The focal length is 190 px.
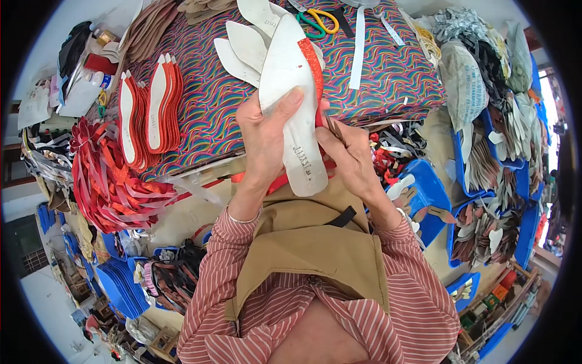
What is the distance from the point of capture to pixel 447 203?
34.44 inches

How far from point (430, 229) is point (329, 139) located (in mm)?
1251

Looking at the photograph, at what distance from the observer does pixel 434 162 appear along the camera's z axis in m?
0.993

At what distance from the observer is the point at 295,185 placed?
0.907ft

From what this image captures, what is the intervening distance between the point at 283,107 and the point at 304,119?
0.038m

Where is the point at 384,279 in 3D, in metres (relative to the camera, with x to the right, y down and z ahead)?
(0.121, 0.127, 0.189)

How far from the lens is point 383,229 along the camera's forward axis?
30.1cm

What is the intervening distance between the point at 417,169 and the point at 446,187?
1.348 ft

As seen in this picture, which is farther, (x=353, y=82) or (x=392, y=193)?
(x=392, y=193)

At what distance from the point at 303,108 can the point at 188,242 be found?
114.3 centimetres

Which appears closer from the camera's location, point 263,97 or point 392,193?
point 263,97

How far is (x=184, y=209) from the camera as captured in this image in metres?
1.207

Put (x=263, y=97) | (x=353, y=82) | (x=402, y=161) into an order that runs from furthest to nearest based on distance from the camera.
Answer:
(x=402, y=161) → (x=353, y=82) → (x=263, y=97)

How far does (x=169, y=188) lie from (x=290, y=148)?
48.2 centimetres

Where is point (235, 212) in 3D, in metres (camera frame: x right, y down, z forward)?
(-0.085, 0.052, 0.284)

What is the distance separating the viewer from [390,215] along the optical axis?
0.897 feet

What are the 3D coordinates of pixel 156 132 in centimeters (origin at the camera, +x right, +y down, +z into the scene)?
(-30.6, -10.7, 34.3)

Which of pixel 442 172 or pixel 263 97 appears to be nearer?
pixel 263 97

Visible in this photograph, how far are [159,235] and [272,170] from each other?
1.651 metres

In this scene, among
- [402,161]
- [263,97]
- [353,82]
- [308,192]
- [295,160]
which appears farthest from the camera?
[402,161]

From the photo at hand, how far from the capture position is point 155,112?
33.7 cm

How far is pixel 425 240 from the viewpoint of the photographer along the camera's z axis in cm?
94.9

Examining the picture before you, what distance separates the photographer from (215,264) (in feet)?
0.900
